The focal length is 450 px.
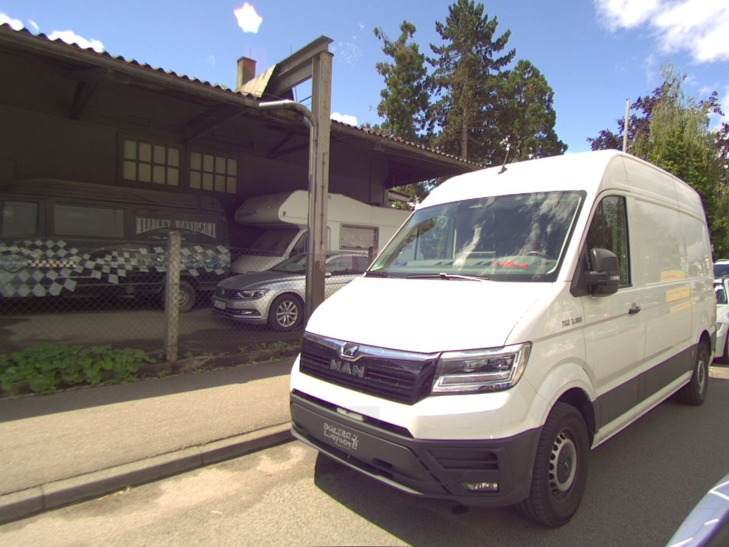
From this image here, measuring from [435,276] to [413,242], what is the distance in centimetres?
123

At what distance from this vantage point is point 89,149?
1042 centimetres

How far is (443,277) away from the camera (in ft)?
10.4

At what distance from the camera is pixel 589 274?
9.54 ft

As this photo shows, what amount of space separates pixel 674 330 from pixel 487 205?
7.34 feet

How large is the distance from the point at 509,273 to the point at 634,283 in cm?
143

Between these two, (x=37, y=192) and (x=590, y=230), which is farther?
(x=37, y=192)

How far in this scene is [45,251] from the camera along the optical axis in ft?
25.7

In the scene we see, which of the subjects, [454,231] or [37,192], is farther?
[37,192]

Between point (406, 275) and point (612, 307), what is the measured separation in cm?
148

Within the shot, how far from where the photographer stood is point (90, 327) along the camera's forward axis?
7.26m

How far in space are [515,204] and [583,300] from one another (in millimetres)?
1201

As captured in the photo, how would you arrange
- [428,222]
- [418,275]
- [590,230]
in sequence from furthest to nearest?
[428,222]
[590,230]
[418,275]

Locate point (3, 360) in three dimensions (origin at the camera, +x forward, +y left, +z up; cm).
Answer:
(488, 389, -90)

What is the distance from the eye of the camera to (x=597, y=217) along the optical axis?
3.35m

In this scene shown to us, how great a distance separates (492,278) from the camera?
3.03m

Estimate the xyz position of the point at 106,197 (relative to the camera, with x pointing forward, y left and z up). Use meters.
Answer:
(8.55, 4.90, 1.40)

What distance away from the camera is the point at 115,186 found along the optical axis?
8788 mm

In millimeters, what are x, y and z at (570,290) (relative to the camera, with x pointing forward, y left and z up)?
(2852, -1299, -101)

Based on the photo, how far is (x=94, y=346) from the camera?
244 inches

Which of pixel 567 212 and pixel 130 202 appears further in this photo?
pixel 130 202

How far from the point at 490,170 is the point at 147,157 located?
32.2ft

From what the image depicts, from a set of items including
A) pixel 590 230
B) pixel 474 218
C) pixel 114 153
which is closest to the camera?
pixel 590 230
